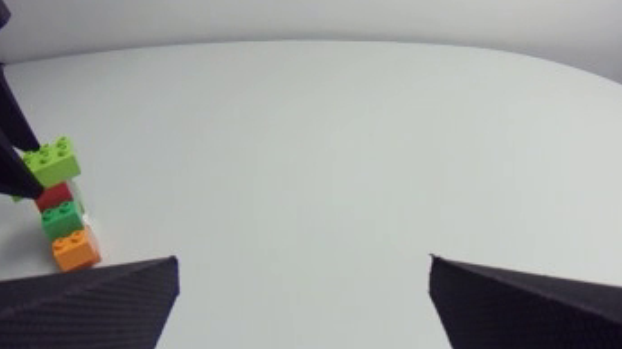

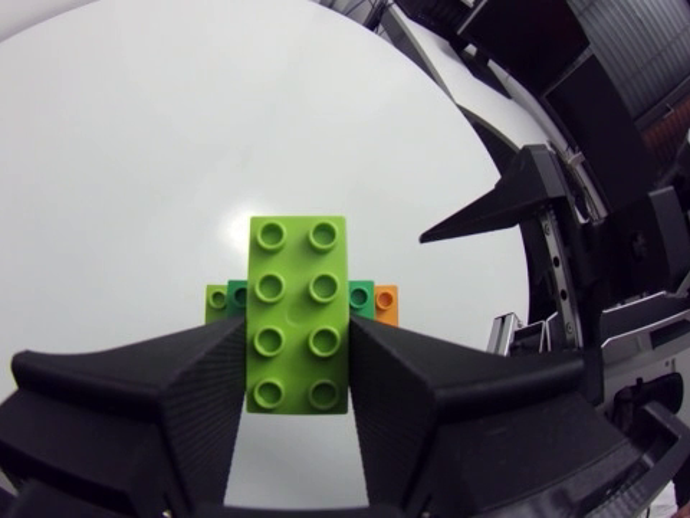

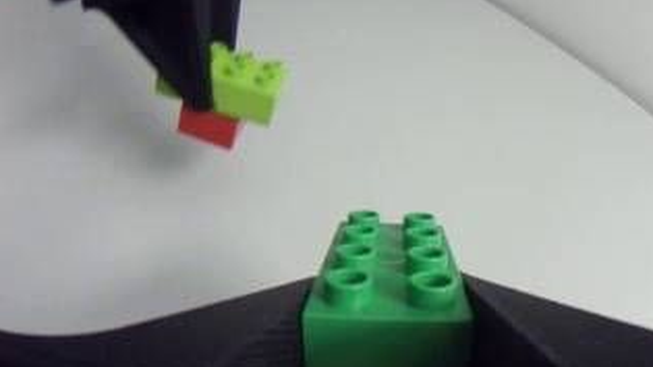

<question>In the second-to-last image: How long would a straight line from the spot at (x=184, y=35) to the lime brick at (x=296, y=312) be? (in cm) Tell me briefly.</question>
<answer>Somewhere around 50.0 centimeters.</answer>
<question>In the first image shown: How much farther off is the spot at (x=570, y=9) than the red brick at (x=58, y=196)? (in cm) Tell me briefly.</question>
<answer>Close to 30.0 centimeters.</answer>
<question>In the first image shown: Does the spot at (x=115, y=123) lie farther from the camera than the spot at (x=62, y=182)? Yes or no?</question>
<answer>yes</answer>
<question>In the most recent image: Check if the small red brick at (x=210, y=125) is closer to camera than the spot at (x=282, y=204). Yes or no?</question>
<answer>yes</answer>
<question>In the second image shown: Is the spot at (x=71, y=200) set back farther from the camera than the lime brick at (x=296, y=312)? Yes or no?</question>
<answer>yes</answer>
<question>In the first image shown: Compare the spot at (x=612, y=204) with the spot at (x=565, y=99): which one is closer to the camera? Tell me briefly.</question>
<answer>the spot at (x=612, y=204)</answer>
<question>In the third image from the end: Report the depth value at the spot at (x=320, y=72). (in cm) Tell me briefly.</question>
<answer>Around 57.6 centimeters.</answer>
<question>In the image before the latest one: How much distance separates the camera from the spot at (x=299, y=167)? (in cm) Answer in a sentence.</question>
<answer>I'd estimate 38.9 centimeters.</answer>
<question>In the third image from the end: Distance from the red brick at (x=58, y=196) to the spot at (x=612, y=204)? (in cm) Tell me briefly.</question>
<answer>Just about 49.3 centimeters.</answer>
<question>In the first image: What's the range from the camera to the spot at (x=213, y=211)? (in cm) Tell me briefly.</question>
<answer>Close to 35.5 centimeters.</answer>
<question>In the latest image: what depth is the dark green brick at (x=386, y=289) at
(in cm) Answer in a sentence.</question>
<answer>Its depth is about 9.9 centimeters.</answer>
